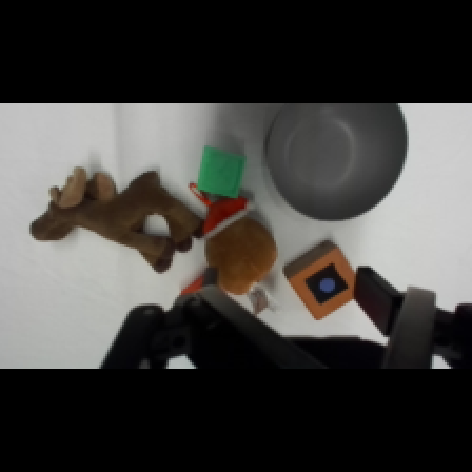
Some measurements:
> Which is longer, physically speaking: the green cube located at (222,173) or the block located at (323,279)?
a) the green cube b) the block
b
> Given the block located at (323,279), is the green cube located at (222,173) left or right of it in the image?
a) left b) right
a
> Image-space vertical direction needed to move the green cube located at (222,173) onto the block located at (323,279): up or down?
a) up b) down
b
